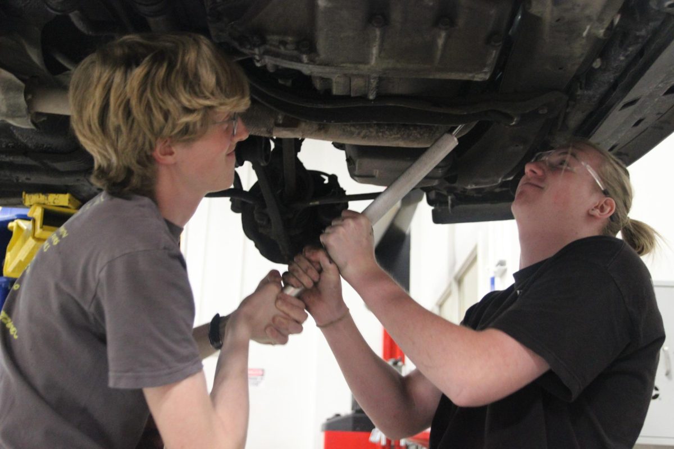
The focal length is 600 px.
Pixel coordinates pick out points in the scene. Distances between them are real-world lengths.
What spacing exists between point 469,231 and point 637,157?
104 inches

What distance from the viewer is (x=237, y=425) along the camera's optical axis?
2.58 feet

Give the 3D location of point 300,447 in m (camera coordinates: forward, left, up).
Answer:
(4.32, 0.26, -1.59)

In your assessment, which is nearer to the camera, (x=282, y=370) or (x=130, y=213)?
(x=130, y=213)

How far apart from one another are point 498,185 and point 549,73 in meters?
0.55

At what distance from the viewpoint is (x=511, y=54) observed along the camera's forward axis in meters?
0.98

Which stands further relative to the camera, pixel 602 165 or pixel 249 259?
pixel 249 259

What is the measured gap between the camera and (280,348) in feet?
15.1

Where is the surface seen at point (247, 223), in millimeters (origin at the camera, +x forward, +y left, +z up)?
(1563, 230, 2)

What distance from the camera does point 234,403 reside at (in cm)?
81

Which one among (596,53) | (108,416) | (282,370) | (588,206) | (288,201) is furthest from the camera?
(282,370)

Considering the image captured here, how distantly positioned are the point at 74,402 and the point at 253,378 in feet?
12.4

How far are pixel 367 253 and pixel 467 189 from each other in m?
0.46

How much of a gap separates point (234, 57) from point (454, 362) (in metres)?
0.58

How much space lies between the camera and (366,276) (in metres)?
1.13

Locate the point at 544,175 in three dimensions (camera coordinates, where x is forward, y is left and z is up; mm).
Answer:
(1265, -434, 103)

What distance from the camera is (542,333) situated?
0.91 metres

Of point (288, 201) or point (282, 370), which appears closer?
point (288, 201)

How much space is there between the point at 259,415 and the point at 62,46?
12.2ft

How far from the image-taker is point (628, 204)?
1241mm

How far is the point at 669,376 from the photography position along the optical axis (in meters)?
1.78

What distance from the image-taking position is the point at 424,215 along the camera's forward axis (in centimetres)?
569

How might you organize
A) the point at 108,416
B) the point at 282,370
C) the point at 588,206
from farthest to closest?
the point at 282,370, the point at 588,206, the point at 108,416
